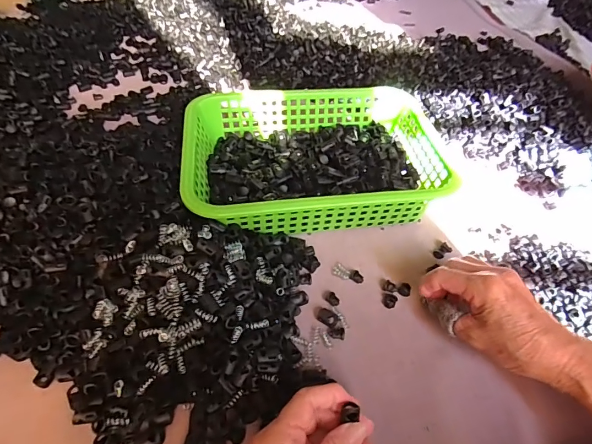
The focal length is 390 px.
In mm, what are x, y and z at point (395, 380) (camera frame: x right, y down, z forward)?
(90, 143, 345)

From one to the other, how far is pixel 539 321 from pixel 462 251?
16.1 centimetres

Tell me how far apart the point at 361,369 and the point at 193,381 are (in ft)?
0.477

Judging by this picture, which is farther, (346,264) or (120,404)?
(346,264)

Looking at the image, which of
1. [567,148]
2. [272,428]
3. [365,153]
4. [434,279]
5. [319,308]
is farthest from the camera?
[567,148]

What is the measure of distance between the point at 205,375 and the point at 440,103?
1.811ft

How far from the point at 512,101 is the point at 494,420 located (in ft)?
1.636

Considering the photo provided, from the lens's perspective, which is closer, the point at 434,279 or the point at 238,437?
the point at 238,437

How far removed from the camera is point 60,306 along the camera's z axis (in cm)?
36.5

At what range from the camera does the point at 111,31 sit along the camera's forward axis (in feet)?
2.603

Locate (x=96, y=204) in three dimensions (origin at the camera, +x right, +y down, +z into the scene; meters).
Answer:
(-0.201, -0.018, 0.406)

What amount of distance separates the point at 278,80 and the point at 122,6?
1.406ft

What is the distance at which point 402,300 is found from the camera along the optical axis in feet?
1.304

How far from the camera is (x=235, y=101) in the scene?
519 millimetres

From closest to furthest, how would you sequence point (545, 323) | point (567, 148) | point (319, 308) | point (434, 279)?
point (545, 323) → point (434, 279) → point (319, 308) → point (567, 148)

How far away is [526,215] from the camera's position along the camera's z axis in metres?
0.492

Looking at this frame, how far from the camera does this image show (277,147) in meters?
0.516

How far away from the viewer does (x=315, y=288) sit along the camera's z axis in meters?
0.407

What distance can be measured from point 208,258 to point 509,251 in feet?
1.126

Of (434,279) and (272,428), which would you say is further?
(434,279)

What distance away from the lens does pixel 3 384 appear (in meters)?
0.333

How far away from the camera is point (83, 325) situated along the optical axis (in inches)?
13.63

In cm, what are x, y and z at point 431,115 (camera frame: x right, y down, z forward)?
(22.3, -17.3, 62.5)
